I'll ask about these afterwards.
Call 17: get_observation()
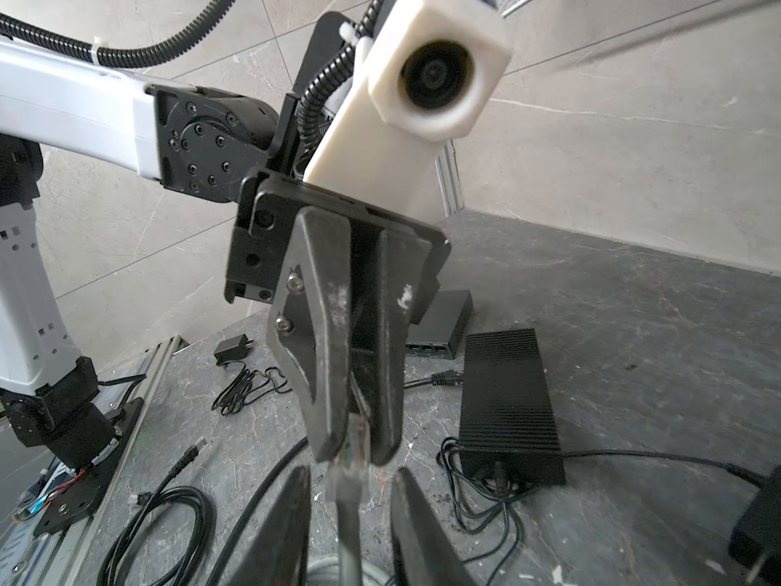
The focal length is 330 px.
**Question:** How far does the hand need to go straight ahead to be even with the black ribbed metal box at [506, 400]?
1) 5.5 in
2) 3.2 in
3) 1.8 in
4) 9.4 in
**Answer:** 1) 5.5 in

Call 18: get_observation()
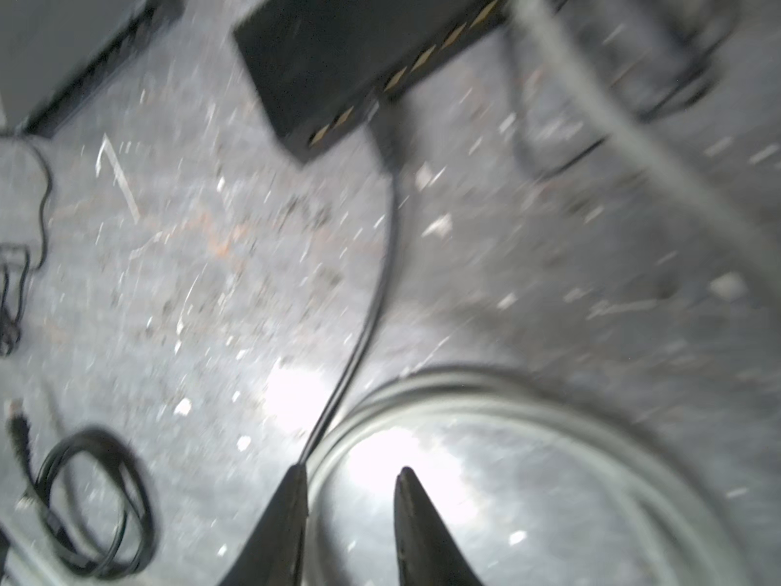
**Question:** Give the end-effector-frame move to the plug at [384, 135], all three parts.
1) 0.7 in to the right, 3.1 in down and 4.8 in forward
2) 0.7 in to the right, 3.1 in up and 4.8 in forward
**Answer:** 2) 0.7 in to the right, 3.1 in up and 4.8 in forward

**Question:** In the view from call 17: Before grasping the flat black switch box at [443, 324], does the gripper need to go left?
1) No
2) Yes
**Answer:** 1) No

